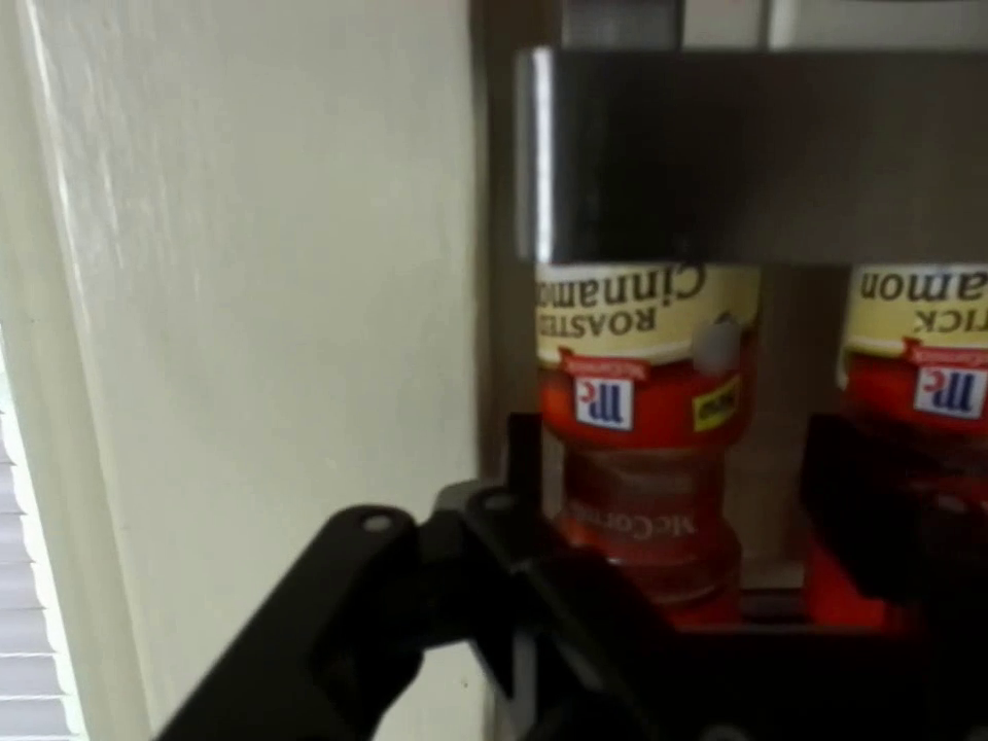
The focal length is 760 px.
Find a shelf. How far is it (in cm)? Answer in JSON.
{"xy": [837, 153], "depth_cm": 8.9}
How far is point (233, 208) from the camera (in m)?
0.150
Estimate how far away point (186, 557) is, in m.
0.177
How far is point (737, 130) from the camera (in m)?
0.088
